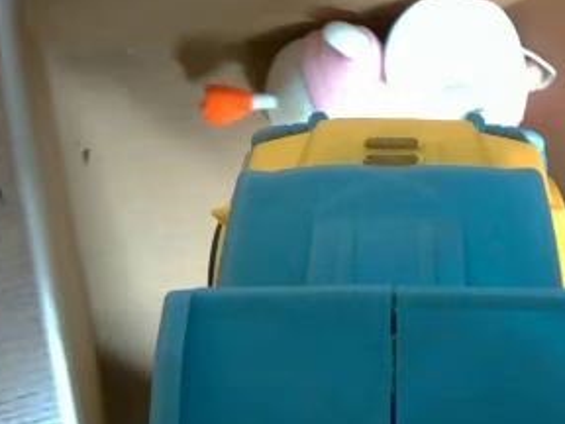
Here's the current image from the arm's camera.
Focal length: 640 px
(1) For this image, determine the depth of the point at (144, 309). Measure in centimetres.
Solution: 26.2 centimetres
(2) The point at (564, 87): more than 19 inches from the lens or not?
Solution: No
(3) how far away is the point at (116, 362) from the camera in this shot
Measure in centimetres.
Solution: 26.0 centimetres
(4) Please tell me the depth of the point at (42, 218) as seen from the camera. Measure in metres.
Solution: 0.253 metres
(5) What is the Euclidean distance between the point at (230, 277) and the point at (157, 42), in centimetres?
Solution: 20.6 centimetres
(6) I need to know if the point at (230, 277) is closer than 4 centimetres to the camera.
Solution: No
